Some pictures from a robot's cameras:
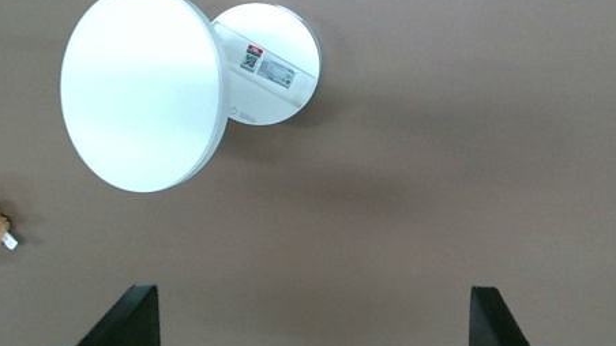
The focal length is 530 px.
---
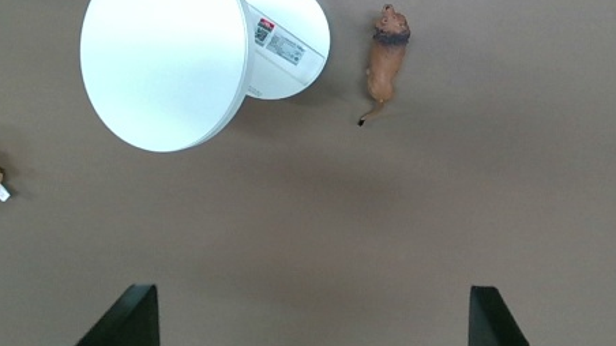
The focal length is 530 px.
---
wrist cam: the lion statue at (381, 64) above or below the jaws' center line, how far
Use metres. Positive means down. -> -0.065
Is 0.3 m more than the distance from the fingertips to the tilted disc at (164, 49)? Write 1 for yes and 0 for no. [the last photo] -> 1
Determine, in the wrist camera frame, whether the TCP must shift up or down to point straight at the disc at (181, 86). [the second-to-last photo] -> up
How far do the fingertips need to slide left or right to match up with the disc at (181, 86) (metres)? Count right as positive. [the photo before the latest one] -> -0.079
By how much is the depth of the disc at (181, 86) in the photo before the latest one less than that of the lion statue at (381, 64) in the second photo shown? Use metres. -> 0.207
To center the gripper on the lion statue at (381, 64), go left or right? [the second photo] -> right
